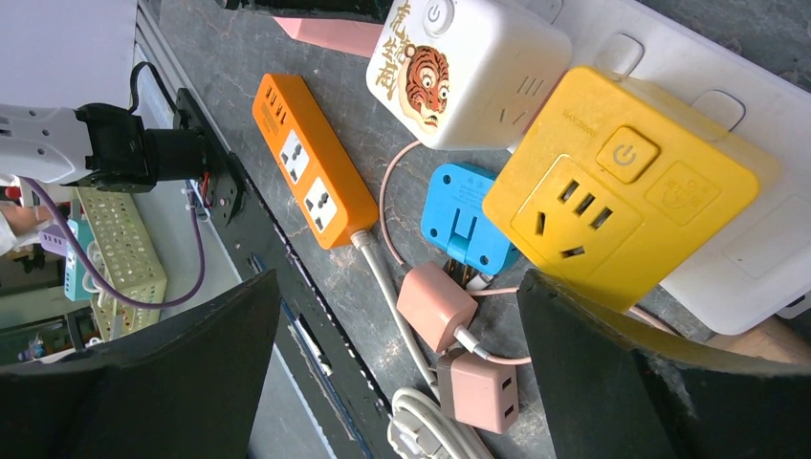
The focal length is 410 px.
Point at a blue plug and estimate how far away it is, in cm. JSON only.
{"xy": [457, 229], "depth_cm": 25.2}
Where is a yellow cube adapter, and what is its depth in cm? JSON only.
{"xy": [629, 177], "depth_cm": 11.3}
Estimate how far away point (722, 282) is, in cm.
15.2
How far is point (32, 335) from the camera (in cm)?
399.4
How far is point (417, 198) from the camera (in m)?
0.292
